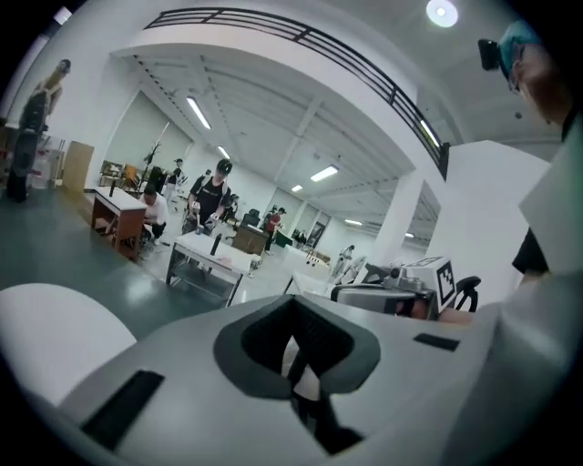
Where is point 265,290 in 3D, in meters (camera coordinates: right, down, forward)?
(-0.473, 1.092, 2.415)

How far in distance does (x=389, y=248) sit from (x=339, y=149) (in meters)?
1.955

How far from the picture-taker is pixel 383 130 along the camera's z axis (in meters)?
1.171

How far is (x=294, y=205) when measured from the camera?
482.9 centimetres

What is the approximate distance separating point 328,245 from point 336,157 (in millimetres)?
3004

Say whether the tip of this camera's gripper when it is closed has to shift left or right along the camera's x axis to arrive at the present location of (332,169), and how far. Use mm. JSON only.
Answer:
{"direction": "right", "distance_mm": 818}

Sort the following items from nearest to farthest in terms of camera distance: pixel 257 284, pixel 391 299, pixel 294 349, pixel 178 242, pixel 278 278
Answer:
pixel 391 299
pixel 294 349
pixel 178 242
pixel 257 284
pixel 278 278

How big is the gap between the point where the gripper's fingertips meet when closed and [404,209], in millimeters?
1959

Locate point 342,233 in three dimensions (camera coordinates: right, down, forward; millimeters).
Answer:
(1871, 49, 4785)

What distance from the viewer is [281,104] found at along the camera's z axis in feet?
5.711

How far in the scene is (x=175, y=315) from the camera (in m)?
0.756

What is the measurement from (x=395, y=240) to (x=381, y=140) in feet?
4.086

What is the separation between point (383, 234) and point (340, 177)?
7.236 ft

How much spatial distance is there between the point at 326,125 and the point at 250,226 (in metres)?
2.759

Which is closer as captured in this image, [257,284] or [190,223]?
[190,223]

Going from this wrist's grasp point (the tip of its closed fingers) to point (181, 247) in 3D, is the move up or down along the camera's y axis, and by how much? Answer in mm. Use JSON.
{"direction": "down", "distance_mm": 72}

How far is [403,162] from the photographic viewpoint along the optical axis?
55.95 inches

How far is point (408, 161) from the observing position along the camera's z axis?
1343 mm

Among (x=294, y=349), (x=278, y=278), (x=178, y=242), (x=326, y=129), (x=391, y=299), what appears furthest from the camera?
(x=278, y=278)

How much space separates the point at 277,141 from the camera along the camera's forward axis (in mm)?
2927

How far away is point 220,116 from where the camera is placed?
8.398ft

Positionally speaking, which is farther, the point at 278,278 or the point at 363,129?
the point at 278,278

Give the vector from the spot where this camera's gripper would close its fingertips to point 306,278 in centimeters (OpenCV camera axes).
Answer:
(17.5, 50.2, 146.2)

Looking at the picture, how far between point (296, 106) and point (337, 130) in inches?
29.18

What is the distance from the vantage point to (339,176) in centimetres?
322.6

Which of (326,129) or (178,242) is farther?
(326,129)

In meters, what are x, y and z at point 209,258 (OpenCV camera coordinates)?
(-0.667, 0.212, 1.016)
